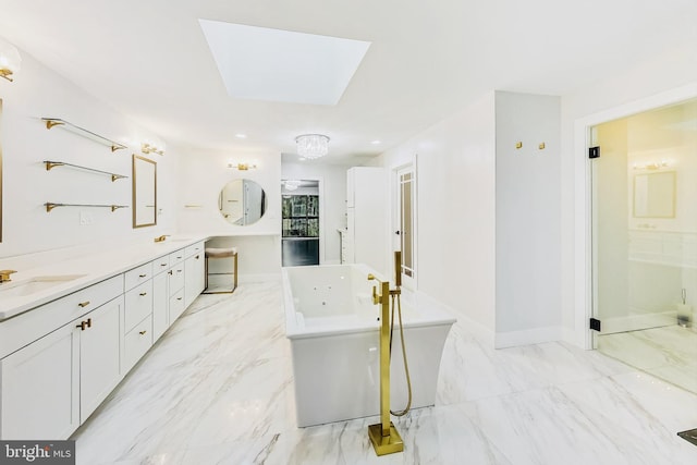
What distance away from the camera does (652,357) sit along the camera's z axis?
8.17 ft

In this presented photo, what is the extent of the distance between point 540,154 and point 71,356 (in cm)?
365

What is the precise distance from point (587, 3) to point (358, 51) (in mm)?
1305

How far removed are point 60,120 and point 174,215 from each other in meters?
2.70

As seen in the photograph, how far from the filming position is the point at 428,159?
3.85 m

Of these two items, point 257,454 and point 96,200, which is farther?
point 96,200

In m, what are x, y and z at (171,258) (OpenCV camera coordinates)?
(-1.80, 0.27, 3.10)

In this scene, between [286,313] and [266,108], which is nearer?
[286,313]

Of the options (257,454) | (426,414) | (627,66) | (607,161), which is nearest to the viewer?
(257,454)

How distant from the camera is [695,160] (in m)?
2.69

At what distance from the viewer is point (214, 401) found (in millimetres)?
1985

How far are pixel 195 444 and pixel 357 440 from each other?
0.86 m

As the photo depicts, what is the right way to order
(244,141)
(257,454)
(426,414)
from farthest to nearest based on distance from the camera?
(244,141) > (426,414) > (257,454)

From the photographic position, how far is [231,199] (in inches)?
204

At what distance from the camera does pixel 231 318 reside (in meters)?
3.52

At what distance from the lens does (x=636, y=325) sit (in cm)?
298

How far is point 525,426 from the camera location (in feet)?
5.70

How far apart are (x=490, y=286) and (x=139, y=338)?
2.94 meters

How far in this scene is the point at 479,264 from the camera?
2.91 metres

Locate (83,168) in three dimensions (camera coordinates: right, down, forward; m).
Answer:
(-2.19, -0.53, 2.52)

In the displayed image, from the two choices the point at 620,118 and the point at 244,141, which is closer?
the point at 620,118

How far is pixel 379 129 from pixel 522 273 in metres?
2.33

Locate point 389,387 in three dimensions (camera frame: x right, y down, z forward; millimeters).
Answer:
(222, 840, 1652)
